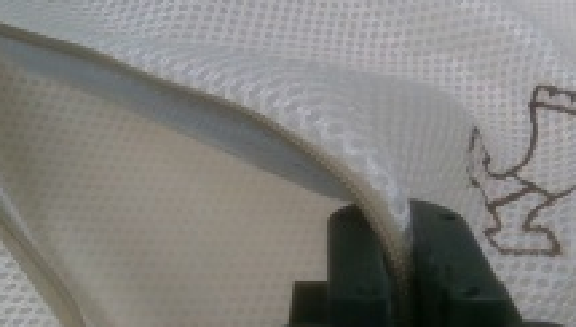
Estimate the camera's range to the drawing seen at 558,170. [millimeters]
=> 206 millimeters
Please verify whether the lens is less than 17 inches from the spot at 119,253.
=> Yes
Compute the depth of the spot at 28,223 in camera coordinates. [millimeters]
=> 193 millimeters
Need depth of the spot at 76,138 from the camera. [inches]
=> 7.8 inches
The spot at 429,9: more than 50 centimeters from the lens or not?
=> No
